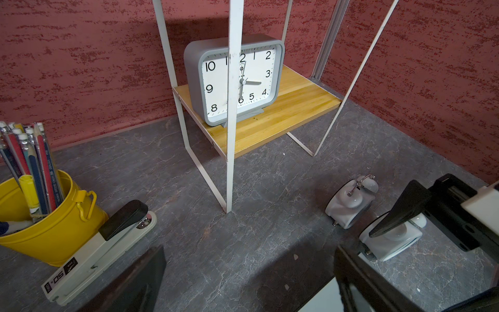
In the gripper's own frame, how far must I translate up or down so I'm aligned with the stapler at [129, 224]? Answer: Down 13.0 centimeters.
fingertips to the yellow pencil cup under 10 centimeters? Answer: No.
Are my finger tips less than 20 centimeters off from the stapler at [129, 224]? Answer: No.
